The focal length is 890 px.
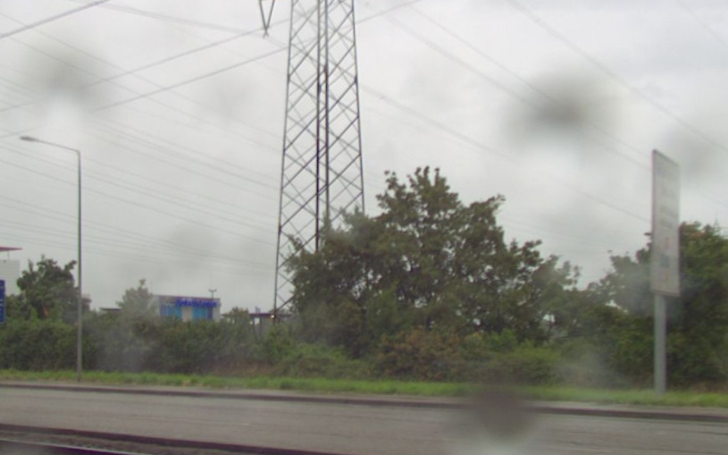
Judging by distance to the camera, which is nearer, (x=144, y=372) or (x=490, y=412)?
(x=490, y=412)

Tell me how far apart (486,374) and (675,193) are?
9866 mm

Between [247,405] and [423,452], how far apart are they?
37.7 feet

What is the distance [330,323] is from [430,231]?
6939mm

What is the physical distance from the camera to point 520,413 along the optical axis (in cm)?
1976

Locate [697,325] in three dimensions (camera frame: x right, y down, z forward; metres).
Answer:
(10.11, 3.01, 29.13)

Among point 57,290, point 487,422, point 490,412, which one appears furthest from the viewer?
point 57,290

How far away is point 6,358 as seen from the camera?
120 ft

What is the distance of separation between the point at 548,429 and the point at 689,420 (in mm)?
3368

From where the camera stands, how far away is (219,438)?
1385cm

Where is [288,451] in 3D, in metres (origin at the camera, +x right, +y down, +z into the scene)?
(-1.03, 3.00, 12.09)

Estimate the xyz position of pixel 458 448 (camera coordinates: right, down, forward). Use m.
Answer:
(1.36, 3.12, 13.04)

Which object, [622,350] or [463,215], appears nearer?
[622,350]

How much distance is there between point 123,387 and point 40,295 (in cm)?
2723

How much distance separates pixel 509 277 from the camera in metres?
37.4

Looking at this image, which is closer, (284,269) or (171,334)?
(171,334)

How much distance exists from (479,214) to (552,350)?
6.06 m

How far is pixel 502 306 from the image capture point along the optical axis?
36.8m

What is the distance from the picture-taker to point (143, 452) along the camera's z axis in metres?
11.6

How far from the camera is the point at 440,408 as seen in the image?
20.7m

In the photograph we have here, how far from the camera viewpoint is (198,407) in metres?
21.8

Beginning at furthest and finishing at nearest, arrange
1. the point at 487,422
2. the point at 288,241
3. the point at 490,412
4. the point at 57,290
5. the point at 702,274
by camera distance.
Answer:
the point at 57,290 → the point at 288,241 → the point at 702,274 → the point at 490,412 → the point at 487,422

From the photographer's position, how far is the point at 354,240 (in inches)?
1466
